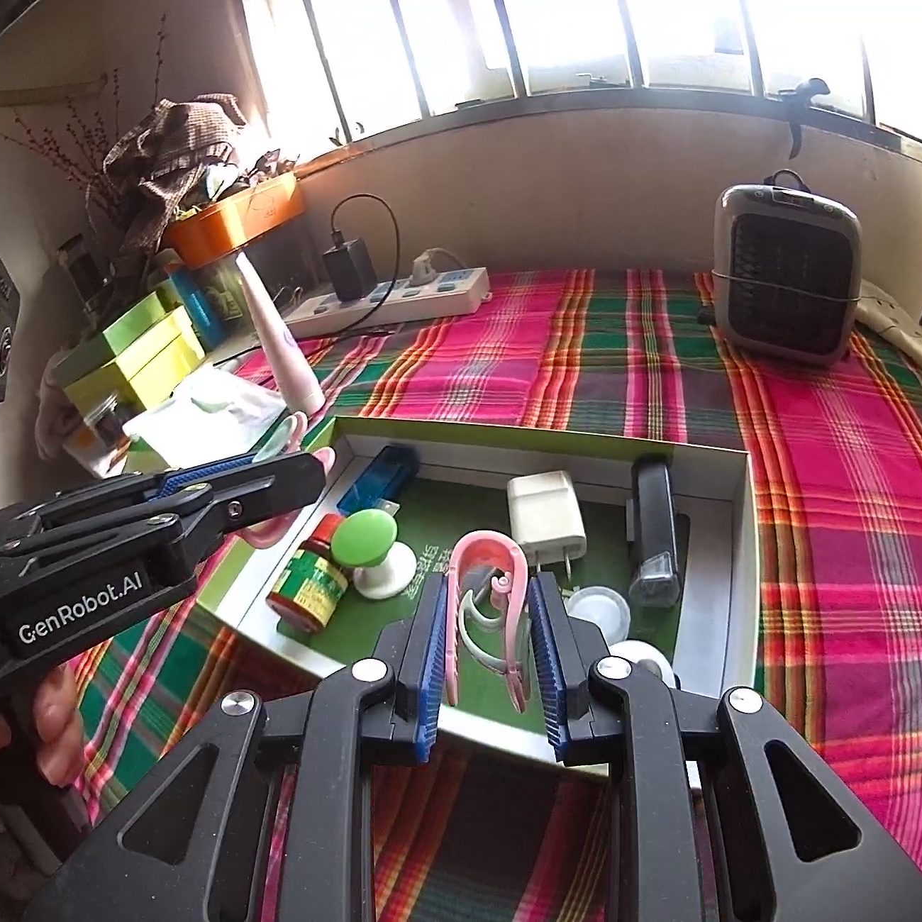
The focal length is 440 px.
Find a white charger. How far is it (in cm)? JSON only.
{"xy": [545, 513], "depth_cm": 19.7}
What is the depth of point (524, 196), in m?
0.461
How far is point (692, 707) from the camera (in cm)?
6.8
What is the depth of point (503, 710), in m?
0.157
